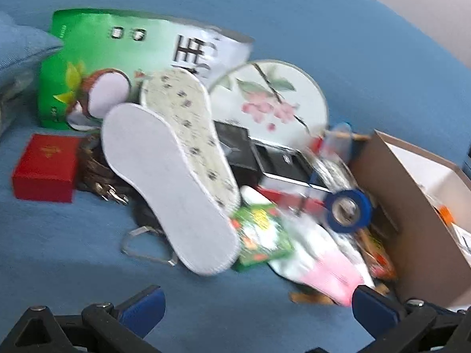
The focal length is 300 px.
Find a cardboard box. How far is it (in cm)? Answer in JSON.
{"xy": [391, 168], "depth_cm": 40.4}
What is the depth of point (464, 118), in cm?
51.8
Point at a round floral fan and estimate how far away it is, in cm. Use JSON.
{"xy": [270, 98], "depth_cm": 41.6}
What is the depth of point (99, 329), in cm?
7.5
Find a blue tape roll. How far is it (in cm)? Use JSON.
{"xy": [360, 220], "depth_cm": 35.2}
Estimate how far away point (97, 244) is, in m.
0.246
